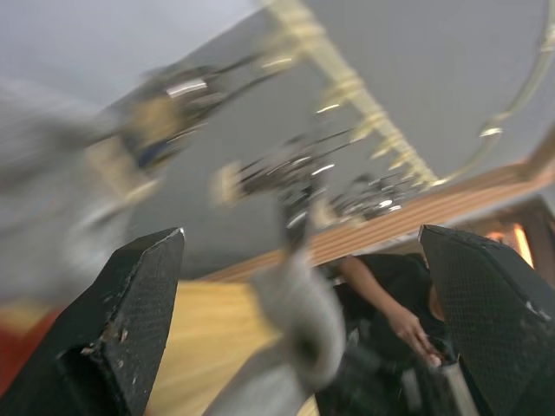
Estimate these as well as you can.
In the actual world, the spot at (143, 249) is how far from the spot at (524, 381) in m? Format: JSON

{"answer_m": 0.082}

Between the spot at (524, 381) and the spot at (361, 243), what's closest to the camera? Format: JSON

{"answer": "spot at (524, 381)"}

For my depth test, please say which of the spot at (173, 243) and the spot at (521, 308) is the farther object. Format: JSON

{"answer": "spot at (173, 243)"}

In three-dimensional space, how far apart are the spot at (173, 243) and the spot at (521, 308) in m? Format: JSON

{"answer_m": 0.082}

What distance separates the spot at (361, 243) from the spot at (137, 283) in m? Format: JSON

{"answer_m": 0.482}

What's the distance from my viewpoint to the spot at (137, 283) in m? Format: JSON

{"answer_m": 0.070}

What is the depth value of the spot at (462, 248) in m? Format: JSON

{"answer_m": 0.083}

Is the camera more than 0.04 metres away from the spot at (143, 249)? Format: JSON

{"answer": true}

